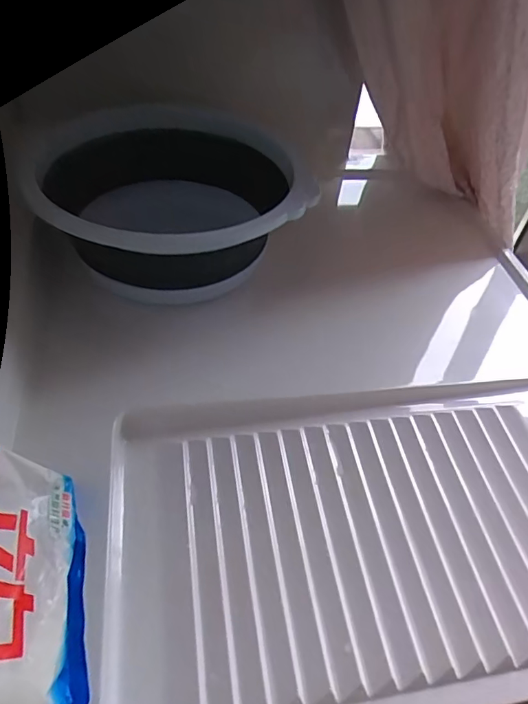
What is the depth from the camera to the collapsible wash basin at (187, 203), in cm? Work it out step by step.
Edges: (22, 192), (320, 192)
True size parallel to the image plane ≈ 32.3 cm
Apparent size = 320 − 22 = 298 px
Focal length ≈ 510 px
Distance from the camera = focal length × true size ÷ apparent size = 510 × 32.3 ÷ 298 = 55.3 cm
